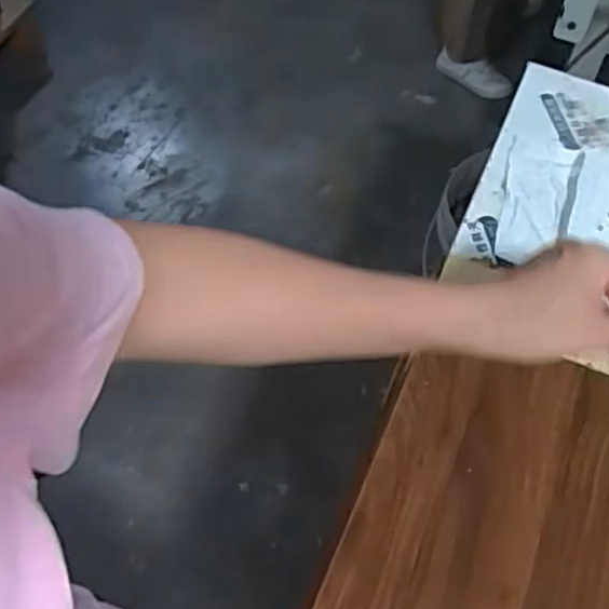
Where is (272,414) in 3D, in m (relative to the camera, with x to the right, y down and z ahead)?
(-0.061, 0.222, 1.467)

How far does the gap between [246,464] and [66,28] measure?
1239 mm

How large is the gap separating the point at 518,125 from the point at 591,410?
1.231ft

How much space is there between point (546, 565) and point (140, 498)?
3.599 feet

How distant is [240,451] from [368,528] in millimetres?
1044

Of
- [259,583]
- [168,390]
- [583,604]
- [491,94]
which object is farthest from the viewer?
[491,94]

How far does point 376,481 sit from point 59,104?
169.1 centimetres

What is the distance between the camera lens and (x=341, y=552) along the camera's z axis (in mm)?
418

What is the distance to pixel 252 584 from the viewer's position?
1325mm

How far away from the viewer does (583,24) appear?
116.4 cm

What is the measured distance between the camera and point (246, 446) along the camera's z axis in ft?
4.75

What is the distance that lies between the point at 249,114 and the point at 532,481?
157.3cm

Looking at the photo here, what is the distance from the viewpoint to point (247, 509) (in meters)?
1.38

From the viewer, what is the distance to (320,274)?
421mm

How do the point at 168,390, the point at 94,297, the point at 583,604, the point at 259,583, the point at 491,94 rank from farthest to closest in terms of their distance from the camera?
the point at 491,94 → the point at 168,390 → the point at 259,583 → the point at 583,604 → the point at 94,297

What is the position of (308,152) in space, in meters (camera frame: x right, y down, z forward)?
(0.013, -0.371, 1.773)

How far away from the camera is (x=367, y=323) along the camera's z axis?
0.43 m

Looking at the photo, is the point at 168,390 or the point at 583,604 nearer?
the point at 583,604

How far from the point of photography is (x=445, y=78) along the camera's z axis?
2.01 m

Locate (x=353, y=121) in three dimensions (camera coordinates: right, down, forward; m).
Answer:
(0.137, -0.495, 1.949)

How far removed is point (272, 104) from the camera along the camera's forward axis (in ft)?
6.23

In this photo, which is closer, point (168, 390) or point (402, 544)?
point (402, 544)

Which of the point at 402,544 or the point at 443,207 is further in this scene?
the point at 443,207
